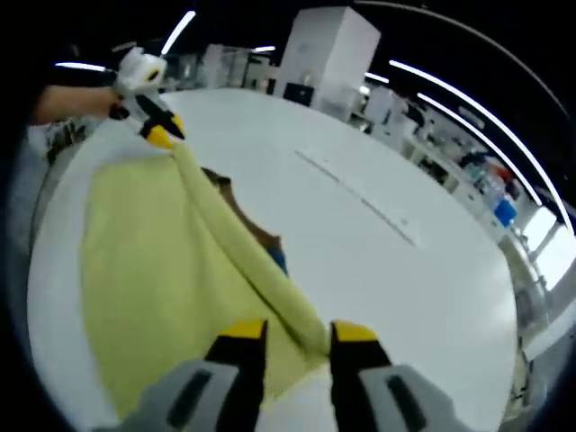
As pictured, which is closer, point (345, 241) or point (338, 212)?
point (345, 241)

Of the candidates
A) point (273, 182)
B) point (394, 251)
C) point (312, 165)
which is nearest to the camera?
point (394, 251)

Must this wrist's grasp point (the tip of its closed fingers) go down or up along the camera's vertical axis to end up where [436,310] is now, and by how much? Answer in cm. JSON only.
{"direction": "down", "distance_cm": 3.0}

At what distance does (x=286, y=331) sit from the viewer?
11.7 cm

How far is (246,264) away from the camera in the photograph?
14.7 centimetres

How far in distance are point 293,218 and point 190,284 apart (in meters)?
0.121

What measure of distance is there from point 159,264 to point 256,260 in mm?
86

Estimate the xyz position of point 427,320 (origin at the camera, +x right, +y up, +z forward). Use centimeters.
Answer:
(13.4, -8.9, 14.1)

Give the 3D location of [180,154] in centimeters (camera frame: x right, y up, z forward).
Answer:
(-17.6, 12.0, 23.8)

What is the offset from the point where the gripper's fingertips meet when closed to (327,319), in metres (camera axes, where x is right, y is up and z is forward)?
(0.014, -0.012, 0.005)

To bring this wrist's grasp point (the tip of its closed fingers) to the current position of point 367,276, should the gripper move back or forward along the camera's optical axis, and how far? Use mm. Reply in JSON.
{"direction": "forward", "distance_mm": 39}

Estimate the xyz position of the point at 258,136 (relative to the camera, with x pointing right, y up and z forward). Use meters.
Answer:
(-0.070, 0.189, 0.338)

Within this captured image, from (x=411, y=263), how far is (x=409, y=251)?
1.8cm

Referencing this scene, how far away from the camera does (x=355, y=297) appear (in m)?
0.150

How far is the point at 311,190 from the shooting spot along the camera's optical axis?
0.241 m

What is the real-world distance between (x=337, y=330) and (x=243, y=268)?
89 mm

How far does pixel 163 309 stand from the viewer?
108 mm

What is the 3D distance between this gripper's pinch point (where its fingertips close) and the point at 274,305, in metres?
0.025

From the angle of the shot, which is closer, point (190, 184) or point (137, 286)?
point (137, 286)

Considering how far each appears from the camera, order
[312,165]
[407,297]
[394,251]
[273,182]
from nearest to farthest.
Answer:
[407,297] < [394,251] < [273,182] < [312,165]

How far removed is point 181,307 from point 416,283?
8.77 inches

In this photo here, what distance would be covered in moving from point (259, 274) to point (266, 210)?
0.269 feet

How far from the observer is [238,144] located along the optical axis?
299 mm

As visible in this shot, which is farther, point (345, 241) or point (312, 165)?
point (312, 165)

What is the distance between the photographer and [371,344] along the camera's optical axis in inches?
2.89

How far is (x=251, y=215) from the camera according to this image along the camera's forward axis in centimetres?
19.0

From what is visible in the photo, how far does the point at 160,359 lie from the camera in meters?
0.083
